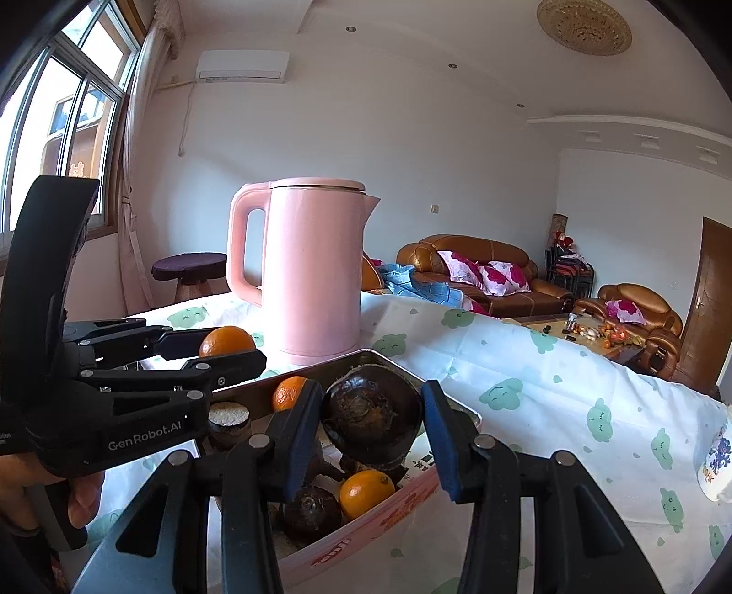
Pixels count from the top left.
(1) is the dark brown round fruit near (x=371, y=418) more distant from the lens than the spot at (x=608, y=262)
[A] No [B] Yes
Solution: A
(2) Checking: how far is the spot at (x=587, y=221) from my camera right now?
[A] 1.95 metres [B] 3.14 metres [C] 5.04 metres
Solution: B
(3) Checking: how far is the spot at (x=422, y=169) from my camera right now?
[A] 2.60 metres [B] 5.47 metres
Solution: A
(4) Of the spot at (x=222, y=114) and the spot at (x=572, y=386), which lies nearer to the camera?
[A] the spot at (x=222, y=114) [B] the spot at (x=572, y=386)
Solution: B
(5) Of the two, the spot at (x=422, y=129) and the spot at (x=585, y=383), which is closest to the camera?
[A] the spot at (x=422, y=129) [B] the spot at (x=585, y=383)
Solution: B
